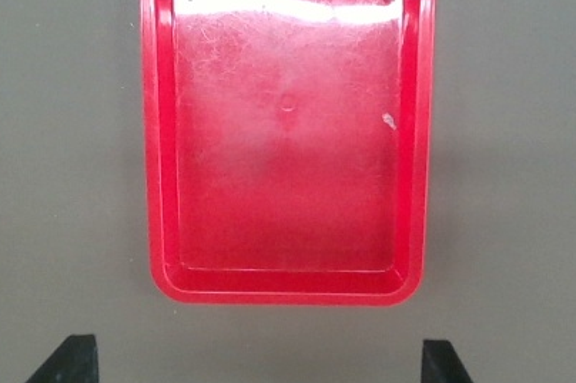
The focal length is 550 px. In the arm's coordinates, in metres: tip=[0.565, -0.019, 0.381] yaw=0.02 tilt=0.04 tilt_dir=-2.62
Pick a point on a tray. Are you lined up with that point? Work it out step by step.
Tray: at (287, 59)
Where the gripper would land: (299, 159)
Error right in the picture: about -0.010 m
Error up in the picture: about 0.097 m
Picture right, in the arm's axes = (cos(yaw), sin(yaw)) = (cos(0.02), sin(0.02)) = (1.000, 0.020)
Picture up, in the arm's axes = (-sin(yaw), cos(yaw)) = (-0.020, 1.000)
Move = error right * picture right + error up * picture up = -0.010 * (1.000, 0.020) + 0.097 * (-0.020, 1.000) = (-0.012, 0.097) m
New position = tip + move = (0.565, -0.019) + (-0.012, 0.097) = (0.553, 0.078) m
Length of the move = sqrt((-0.012)^2 + 0.097^2) = 0.098 m
Lined up (within 0.02 m)? 0.098 >= 0.02, so no
